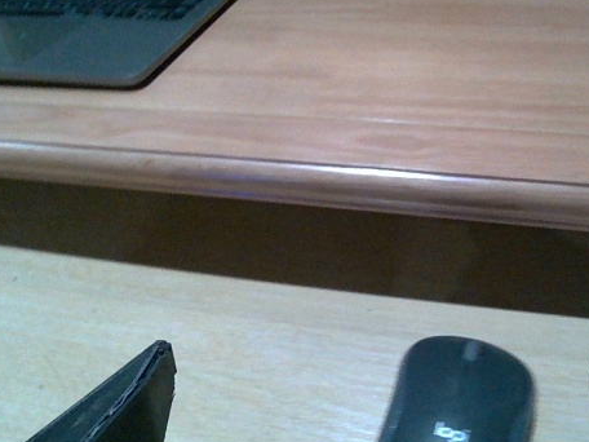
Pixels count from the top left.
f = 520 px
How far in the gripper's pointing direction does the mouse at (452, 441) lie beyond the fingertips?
approximately 5.7 centimeters
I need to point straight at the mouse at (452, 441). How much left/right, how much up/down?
3.6 centimeters to the right, 9.3 centimeters down
